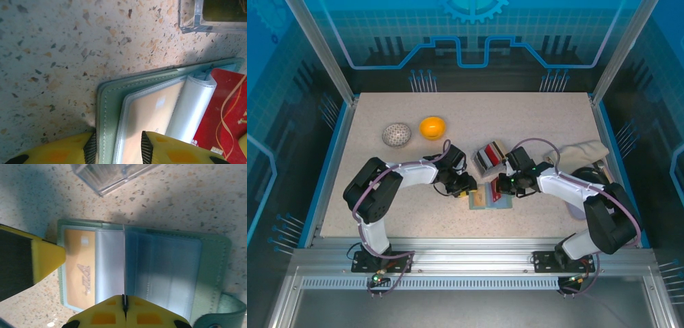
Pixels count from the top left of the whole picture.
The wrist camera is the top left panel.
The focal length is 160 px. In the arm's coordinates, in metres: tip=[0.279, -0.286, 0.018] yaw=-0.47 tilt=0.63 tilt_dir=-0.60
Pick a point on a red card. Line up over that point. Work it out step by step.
Red card: at (220, 114)
Going straight down, the gripper lands at: (118, 138)
Error right in the image ~ 0.082 m
Error up in the image ~ -0.010 m, ignoring height (the point only appears above the landing spot because of the viewpoint)
Image right, in the arm's axes = (cos(yaw), sin(yaw)) = (cos(-0.47), sin(-0.47)) = (0.892, -0.453)
Image up, in the arm's axes = (-sin(yaw), cos(yaw)) = (0.453, 0.892)
Move = error right * image right + error up * image up = 0.082 * (0.892, -0.453) + (-0.010) * (0.453, 0.892) = (0.069, -0.046) m
Goal = tip + move = (0.279, -0.286) + (0.069, -0.046) = (0.348, -0.332) m
Distance to move = sqrt(0.069**2 + (-0.046)**2) = 0.083 m
Lined up before the move (within 0.02 m)? 0.083 >= 0.02, so no
